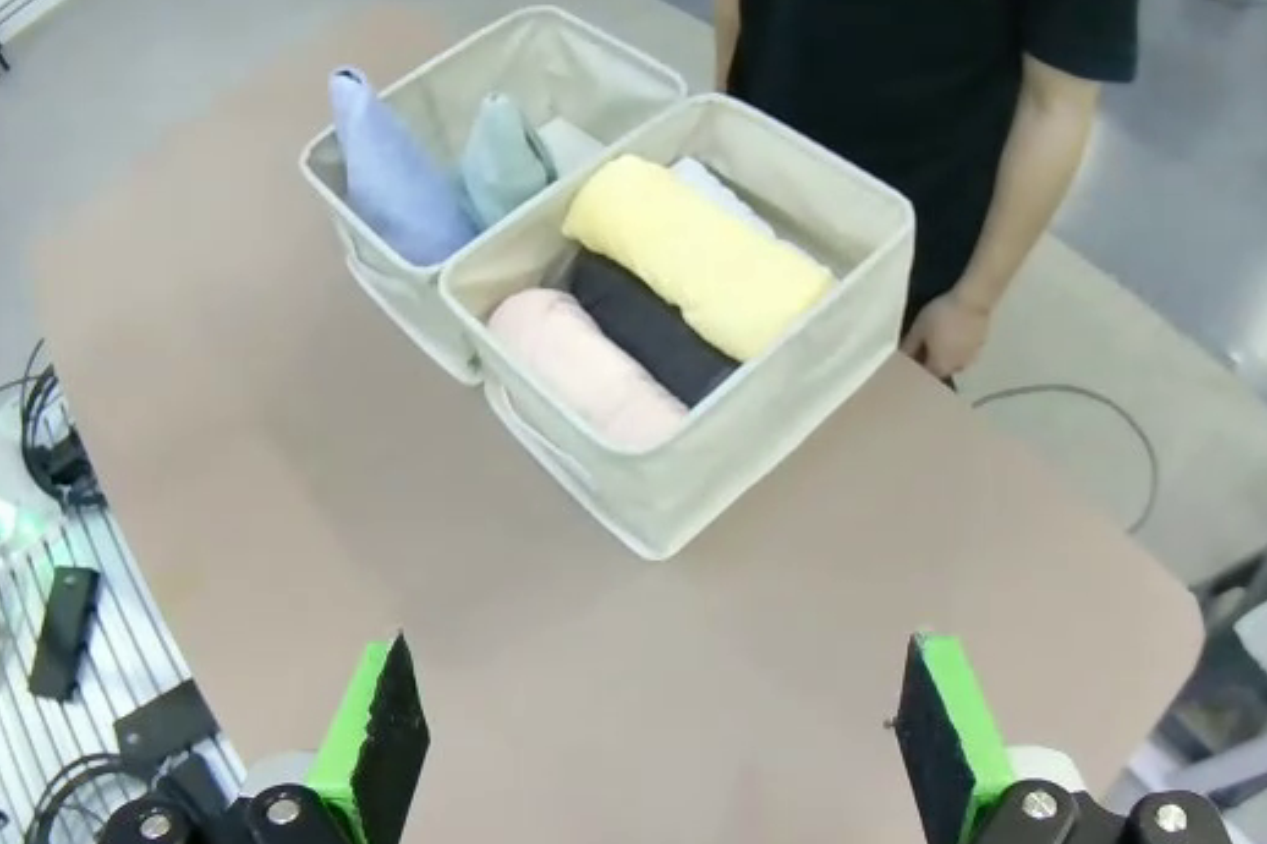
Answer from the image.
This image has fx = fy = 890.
Operator: Which sits closer to the frame's right border: the pink roll at (546, 329) or the yellow roll at (742, 285)?
Robot: the yellow roll
Operator: Coming at the pink roll at (546, 329) from the side opposite the yellow roll at (742, 285): is that the left or right in the camera image?
Robot: left
